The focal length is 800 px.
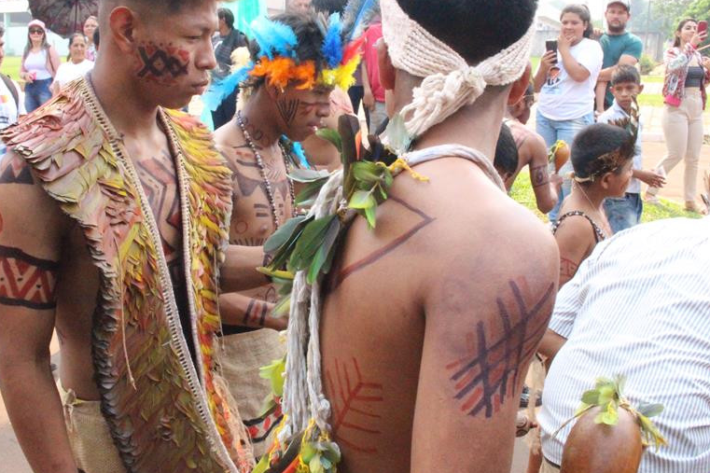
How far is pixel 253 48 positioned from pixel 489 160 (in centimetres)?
237

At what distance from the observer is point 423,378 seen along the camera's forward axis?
4.22 ft

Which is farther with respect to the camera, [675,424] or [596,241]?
[596,241]

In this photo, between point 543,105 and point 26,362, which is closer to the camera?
point 26,362

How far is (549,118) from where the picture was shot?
7.88 m

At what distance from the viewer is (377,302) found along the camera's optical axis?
4.49 feet

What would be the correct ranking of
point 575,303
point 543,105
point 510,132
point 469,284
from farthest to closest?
point 543,105 → point 510,132 → point 575,303 → point 469,284

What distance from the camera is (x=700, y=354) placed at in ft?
7.45

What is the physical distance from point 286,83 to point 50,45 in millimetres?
8863

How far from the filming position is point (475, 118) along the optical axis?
4.77 ft

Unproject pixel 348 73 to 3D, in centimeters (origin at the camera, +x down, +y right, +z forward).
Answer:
(-76, -3, 369)

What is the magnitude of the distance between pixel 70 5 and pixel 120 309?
6452 mm

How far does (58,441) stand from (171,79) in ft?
3.12

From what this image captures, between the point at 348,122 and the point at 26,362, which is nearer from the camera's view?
the point at 348,122

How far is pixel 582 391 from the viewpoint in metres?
2.39

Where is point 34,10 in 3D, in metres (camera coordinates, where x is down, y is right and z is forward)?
(-2.30, -3.27, 7.94)

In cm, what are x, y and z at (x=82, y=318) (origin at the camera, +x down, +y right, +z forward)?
(20, -68, 197)

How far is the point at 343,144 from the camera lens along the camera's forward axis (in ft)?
4.88

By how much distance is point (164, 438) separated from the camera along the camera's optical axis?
2.09 m

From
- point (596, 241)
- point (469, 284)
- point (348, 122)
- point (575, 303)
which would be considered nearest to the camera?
point (469, 284)

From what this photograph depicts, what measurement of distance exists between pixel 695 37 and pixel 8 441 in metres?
8.26

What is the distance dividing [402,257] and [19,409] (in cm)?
109

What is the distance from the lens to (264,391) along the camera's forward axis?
301 cm
